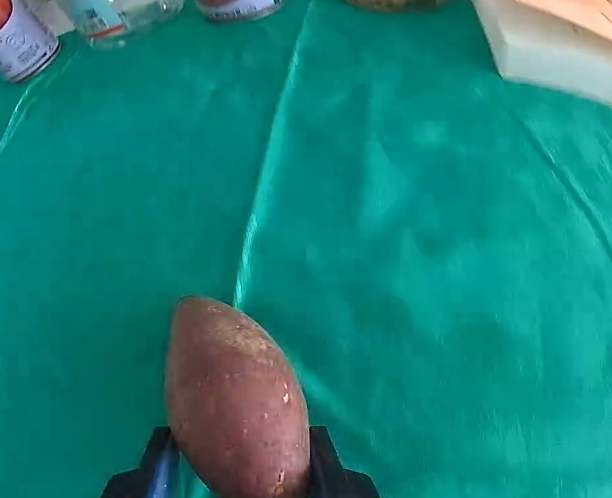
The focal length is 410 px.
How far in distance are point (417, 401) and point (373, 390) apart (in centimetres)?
1.5

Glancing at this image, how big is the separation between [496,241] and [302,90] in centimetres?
11.9

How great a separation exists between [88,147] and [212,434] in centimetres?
19.3

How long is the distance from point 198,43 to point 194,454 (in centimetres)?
24.8

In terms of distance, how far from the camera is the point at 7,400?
14.2 centimetres

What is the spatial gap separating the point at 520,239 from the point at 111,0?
28.0 cm

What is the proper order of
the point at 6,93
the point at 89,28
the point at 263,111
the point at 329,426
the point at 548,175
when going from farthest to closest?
1. the point at 6,93
2. the point at 89,28
3. the point at 263,111
4. the point at 548,175
5. the point at 329,426

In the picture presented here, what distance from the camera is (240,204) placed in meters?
0.17

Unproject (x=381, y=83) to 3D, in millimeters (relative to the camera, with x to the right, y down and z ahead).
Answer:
(40, -85, 197)

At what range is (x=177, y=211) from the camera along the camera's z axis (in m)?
0.17

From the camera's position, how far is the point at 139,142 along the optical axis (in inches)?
8.01

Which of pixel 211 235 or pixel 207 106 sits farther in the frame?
pixel 207 106

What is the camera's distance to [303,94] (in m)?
0.20

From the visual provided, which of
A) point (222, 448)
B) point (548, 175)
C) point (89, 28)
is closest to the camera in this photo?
point (222, 448)

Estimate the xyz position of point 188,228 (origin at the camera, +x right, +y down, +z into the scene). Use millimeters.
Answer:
(-49, -9, 169)

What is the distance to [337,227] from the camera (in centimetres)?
15.8

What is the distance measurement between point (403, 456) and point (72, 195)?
20.0 cm

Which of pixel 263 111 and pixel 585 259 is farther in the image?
pixel 263 111

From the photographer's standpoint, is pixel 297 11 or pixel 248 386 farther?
pixel 297 11

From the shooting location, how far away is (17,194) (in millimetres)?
209

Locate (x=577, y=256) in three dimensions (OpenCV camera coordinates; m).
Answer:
(0.109, -0.003, 0.139)

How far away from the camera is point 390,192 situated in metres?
0.16

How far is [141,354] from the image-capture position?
144 mm
